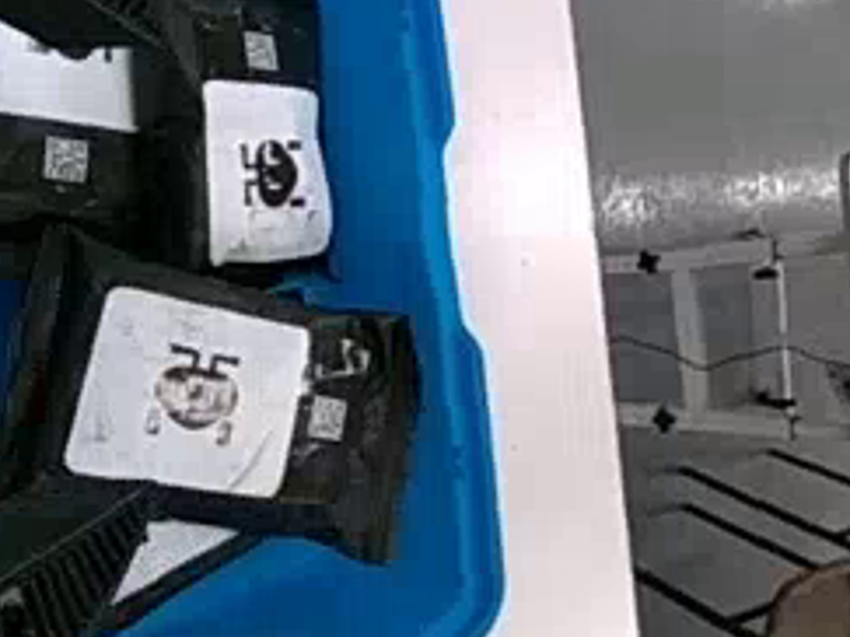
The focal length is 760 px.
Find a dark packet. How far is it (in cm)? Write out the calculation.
Pixel: (197, 386)
Opposite edges: (19, 366), (411, 436)
Size in the image = √((411 − 19)² + (436 − 366)²) = 398 px
True size ≈ 13.3 cm
Distance = focal length × true size ÷ size in the image = 760 × 13.3 ÷ 398 = 25.4 cm
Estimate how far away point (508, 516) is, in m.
0.42
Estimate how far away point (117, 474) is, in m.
0.22
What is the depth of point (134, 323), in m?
0.23
